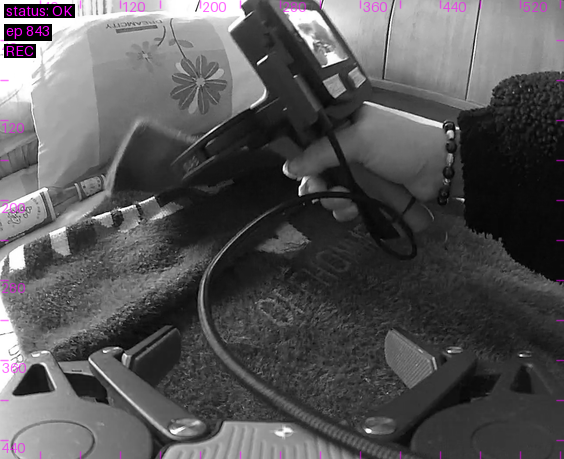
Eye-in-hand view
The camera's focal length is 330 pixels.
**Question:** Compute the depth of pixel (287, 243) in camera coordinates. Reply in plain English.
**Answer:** Roughly 12.1 inches from the viewpoint.

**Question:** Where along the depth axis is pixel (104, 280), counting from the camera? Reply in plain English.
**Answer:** Depth: 9.7 inches.

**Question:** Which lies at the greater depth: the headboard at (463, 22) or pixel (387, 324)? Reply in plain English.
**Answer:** It's the headboard at (463, 22).

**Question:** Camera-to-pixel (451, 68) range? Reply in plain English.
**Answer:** 28.7 inches from the camera.

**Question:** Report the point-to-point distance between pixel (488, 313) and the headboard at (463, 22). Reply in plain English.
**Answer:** About 32.7 inches apart.

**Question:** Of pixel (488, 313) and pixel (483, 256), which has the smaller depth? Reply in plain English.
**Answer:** That would be pixel (488, 313).

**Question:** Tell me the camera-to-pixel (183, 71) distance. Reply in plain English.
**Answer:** Roughly 19.3 inches from the viewpoint.

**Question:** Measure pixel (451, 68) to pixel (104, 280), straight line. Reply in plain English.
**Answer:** Looks like 36.2 inches.

